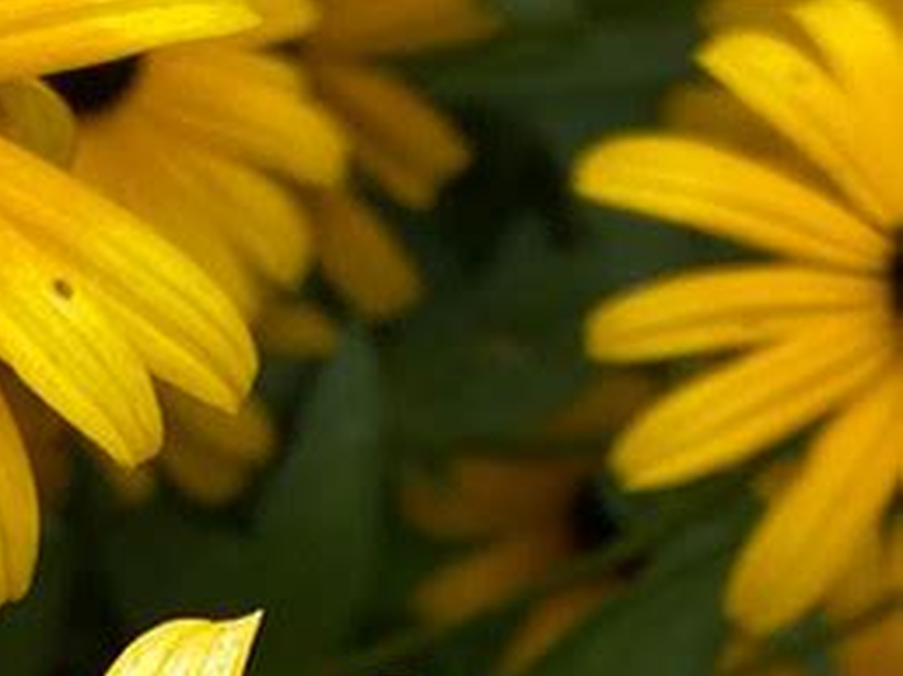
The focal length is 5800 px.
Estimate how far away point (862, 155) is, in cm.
39.5
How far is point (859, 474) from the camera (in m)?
0.391
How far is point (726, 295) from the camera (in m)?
0.392
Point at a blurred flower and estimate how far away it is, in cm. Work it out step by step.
Pixel: (526, 523)
Endpoints: (449, 625), (624, 376)
Size in the image = √((624 - 449)² + (625 - 376)²) = 304 px
True size ≈ 2.5 cm
Depth = focal length × true size / size in the image = 5800 × 2.5 / 304 = 47.7 cm
